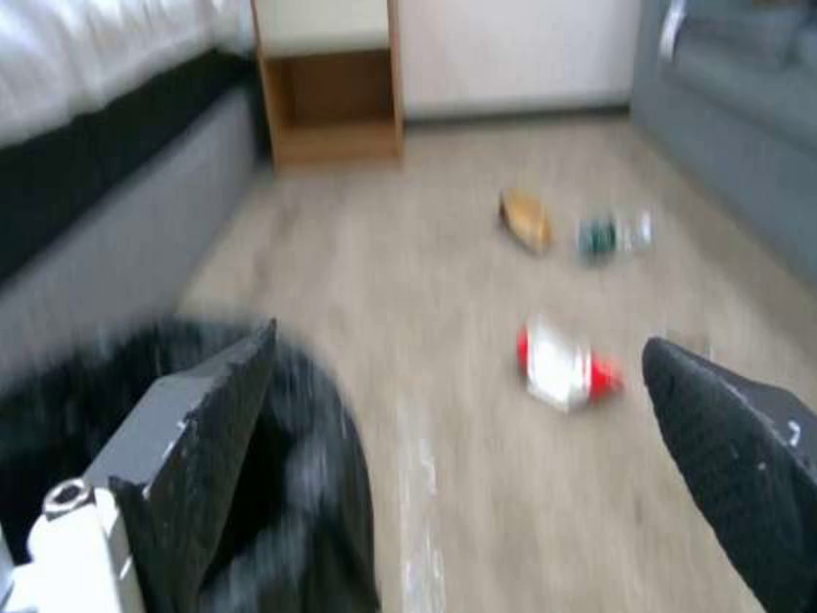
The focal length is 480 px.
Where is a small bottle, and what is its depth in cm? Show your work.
Position in the image: (603, 236)
Edge pixels: (576, 242), (652, 231)
Apparent size = √((652 − 576)² + (242 − 231)²) = 77 px
Actual size ≈ 17.1 cm
Distance = focal length × actual size / apparent size = 480 × 17.1 / 77 = 106.6 cm
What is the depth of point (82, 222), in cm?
74.7
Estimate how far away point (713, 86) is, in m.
1.143
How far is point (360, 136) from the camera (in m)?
1.495
